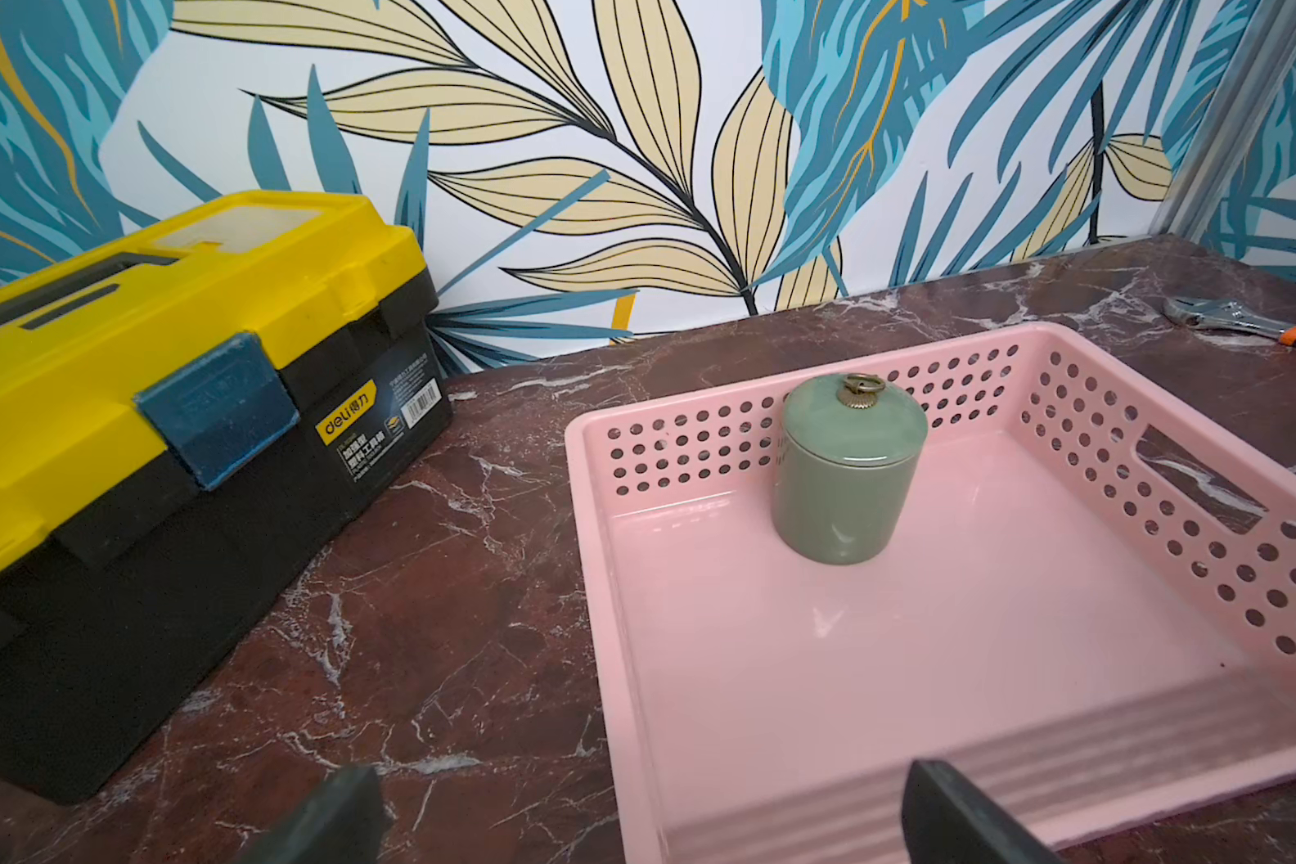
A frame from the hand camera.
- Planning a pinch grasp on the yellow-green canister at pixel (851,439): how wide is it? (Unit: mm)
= 75
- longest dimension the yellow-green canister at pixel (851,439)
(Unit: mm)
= 110
